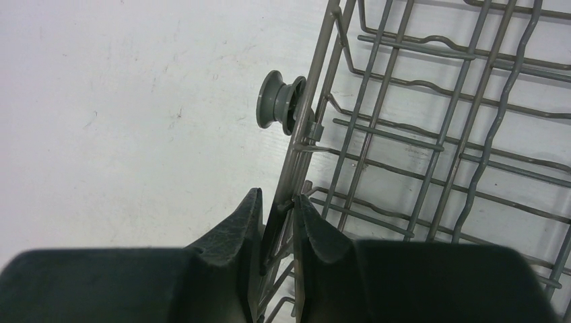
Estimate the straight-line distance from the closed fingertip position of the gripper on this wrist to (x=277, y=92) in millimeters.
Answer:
52

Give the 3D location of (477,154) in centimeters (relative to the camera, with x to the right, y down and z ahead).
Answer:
(12.6, -0.4, 18.8)

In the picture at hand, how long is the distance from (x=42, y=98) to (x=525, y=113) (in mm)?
419

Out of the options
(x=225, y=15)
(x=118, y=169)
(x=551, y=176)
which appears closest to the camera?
(x=551, y=176)

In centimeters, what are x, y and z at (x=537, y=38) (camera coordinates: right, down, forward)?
(15.6, -7.5, 17.7)

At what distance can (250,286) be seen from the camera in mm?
83

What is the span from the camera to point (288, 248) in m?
0.15

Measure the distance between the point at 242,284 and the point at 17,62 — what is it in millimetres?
390

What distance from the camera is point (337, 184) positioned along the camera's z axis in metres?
0.21

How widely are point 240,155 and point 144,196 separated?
102 millimetres

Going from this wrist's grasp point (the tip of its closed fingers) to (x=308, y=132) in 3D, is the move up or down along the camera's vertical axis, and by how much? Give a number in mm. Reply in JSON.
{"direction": "up", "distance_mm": 31}

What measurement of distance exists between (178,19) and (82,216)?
0.21 m

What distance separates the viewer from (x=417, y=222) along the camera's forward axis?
0.20 metres

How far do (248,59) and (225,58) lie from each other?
20mm

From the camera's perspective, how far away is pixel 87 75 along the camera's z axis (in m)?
0.28

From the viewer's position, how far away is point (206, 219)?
0.25 meters

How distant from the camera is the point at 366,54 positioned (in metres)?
0.21

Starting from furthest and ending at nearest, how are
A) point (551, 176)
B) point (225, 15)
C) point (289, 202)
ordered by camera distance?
1. point (225, 15)
2. point (551, 176)
3. point (289, 202)

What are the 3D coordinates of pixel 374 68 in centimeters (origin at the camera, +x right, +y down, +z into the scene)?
(6.4, -6.5, 20.5)

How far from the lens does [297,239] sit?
96mm

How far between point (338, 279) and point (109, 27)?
0.32 metres

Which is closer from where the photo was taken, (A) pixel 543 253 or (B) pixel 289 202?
(B) pixel 289 202

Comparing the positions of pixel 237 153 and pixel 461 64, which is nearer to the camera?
pixel 461 64

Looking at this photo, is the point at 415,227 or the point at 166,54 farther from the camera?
the point at 166,54

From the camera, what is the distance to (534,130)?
178 mm

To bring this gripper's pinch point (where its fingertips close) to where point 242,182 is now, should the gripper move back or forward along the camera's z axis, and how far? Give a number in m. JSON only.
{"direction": "forward", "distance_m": 0.086}

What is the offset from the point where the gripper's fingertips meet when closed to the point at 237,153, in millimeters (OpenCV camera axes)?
(-34, -24, 88)
